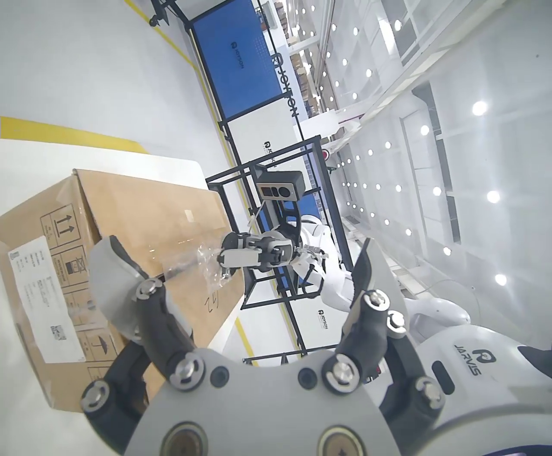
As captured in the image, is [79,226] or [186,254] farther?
[186,254]

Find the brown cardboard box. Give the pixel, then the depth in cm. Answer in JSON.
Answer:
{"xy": [142, 215], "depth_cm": 22.2}

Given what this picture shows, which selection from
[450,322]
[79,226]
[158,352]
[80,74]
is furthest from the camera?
[80,74]

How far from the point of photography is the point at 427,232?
504.0 centimetres

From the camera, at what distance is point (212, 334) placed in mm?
312

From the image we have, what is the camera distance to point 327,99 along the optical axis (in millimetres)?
5244

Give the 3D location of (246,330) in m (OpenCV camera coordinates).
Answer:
(-0.181, 1.042, 2.169)

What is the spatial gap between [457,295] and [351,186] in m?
3.927

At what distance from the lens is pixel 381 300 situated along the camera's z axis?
7.9cm

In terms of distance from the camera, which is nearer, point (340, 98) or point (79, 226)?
point (79, 226)

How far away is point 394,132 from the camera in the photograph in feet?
16.334

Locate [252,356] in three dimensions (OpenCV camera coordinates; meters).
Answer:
(-0.112, 1.263, 2.069)

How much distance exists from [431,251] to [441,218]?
94.5 cm

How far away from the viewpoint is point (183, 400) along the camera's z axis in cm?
5.2

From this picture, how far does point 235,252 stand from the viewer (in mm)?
271

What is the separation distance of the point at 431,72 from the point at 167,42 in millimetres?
4715

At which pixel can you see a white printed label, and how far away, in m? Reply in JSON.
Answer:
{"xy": [44, 297], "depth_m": 0.193}

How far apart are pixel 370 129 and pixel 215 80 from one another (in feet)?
15.033

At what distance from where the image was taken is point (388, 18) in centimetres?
340.2
